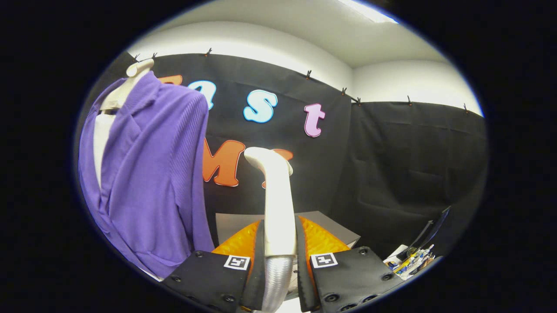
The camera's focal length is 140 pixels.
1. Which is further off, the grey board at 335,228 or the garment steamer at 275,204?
The grey board
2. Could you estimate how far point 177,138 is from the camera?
Roughly 6.3 inches
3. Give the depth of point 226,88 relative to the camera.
Roughly 29.0 inches
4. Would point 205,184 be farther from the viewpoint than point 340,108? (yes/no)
No
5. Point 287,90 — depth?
Roughly 35.1 inches
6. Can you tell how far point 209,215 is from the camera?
Roughly 31.2 inches
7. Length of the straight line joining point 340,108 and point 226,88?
Roughly 35.8 inches
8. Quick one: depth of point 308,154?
Roughly 39.8 inches
